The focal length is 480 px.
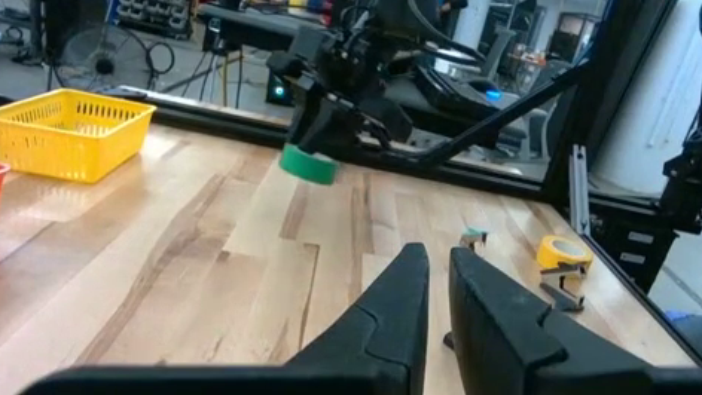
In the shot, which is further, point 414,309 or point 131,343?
point 131,343

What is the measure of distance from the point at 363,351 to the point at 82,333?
1.084ft

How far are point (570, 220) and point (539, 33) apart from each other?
3.330 meters

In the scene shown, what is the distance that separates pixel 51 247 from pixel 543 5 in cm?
383.4

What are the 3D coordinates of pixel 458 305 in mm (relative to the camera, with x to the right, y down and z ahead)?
(21, 21, 91)

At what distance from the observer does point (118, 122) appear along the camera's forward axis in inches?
23.90

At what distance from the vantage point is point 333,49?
0.487 meters

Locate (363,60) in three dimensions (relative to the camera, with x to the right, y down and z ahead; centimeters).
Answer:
(1.4, -14.0, 48.6)

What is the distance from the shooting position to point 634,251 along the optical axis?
2.545 feet

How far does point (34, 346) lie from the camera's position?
12.48 inches

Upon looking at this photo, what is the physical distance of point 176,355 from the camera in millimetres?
332

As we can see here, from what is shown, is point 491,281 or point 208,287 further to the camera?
point 208,287

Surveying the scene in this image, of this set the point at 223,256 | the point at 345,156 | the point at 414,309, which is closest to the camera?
the point at 414,309

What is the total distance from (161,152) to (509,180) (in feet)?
1.687

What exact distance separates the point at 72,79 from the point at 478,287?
3.284 metres

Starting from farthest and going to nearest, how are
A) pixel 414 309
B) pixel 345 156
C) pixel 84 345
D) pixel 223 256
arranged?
1. pixel 345 156
2. pixel 223 256
3. pixel 84 345
4. pixel 414 309

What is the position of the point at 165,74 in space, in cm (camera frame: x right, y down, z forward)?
(-112.6, -75.5, 303.6)

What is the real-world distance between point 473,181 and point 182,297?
0.493 m

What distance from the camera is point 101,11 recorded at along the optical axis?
3.312 metres

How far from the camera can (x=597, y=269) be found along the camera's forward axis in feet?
1.842

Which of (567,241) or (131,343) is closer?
(131,343)

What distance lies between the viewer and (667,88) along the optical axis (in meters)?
2.859

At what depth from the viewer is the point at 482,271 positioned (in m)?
0.089
